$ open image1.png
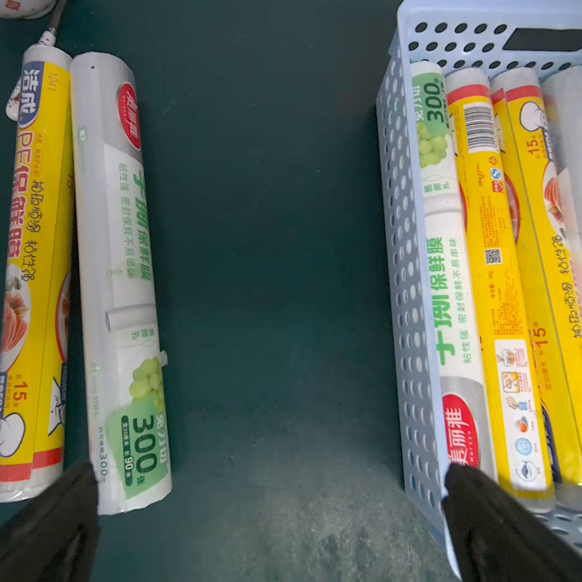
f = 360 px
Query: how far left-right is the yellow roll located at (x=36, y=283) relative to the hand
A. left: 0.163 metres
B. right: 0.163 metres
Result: A
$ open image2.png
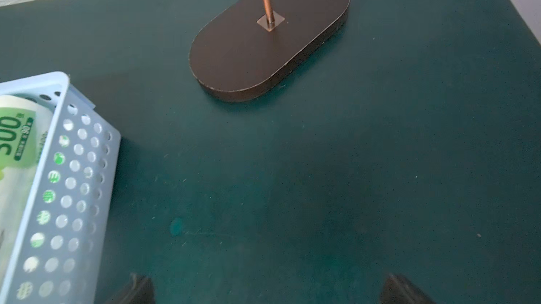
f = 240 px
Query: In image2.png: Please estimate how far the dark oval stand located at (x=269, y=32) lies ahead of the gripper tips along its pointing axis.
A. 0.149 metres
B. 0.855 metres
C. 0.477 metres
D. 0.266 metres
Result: D
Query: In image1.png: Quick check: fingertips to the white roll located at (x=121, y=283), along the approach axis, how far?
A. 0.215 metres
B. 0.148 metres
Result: B
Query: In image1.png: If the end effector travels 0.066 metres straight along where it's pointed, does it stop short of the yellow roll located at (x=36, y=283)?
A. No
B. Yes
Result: B
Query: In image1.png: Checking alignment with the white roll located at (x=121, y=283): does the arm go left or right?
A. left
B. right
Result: A
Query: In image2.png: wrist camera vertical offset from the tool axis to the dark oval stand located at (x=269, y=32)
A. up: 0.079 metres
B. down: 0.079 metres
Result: A
